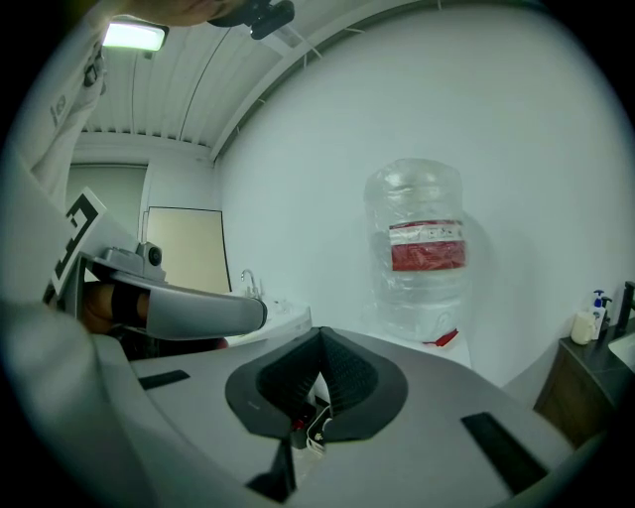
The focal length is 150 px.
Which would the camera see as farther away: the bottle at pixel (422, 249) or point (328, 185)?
Out of the bottle at pixel (422, 249) and point (328, 185), the one further from the camera is point (328, 185).
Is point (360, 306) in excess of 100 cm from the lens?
No
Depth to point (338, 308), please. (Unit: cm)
The range from the camera to point (338, 308) is 68.5 cm.
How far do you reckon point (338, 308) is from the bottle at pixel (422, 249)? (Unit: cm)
Measured point to point, point (338, 308) and the bottle at pixel (422, 249) are 51.5 cm apart.
